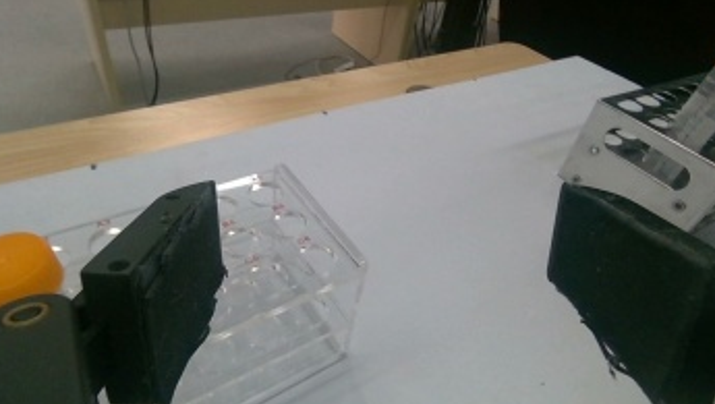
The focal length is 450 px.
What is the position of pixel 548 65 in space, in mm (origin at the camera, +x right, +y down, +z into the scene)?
(240, -173, 577)

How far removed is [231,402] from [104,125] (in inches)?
11.76

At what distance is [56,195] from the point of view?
0.295m

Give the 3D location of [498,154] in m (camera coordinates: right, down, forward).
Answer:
(0.125, -0.042, 0.406)

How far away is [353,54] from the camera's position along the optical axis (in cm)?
218.2

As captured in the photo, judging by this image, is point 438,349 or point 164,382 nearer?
point 164,382

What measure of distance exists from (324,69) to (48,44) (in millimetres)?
1219

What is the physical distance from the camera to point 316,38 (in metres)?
2.288

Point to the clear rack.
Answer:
(264, 255)

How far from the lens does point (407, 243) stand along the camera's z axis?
0.307m

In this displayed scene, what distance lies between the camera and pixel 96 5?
1.254 meters

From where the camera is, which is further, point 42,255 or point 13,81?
point 13,81

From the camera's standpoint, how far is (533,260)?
0.311m

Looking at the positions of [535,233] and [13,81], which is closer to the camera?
[535,233]

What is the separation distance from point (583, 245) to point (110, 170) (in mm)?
323

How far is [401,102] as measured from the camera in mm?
453

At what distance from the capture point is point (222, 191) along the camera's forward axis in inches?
8.54

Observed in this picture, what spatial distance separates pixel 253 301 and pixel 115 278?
0.116 meters
